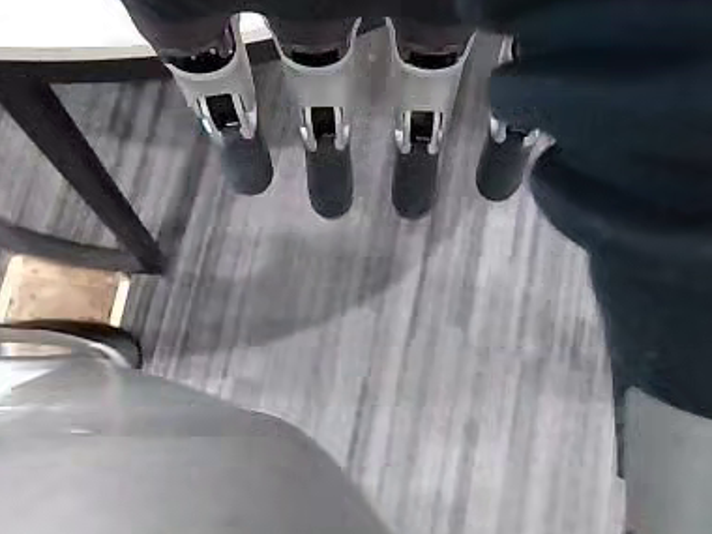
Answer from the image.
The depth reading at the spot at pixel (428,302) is 60 centimeters.
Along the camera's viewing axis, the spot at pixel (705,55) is 5 centimeters out.
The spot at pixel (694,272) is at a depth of 6 centimeters.
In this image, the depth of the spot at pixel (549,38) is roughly 6 centimeters.
